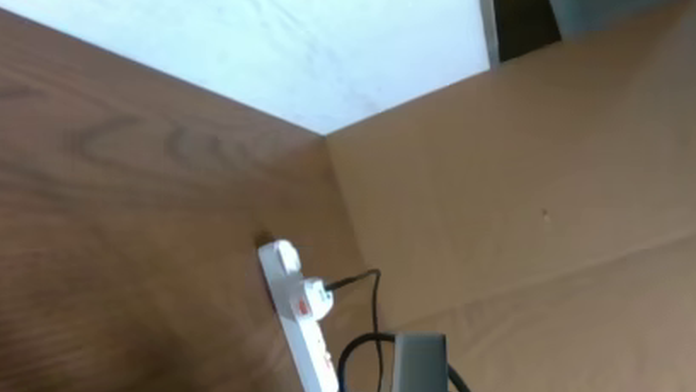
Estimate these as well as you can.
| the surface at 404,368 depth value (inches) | 3.5 |
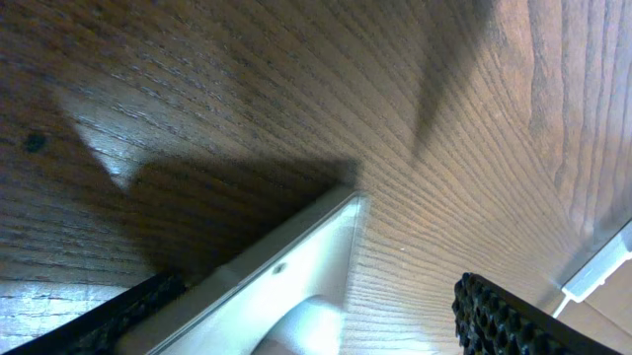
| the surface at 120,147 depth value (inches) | 2.7 |
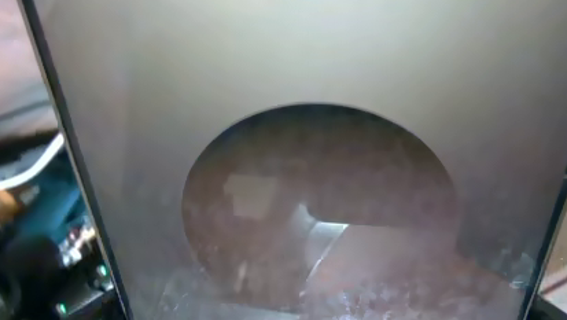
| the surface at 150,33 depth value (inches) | 2.5 |
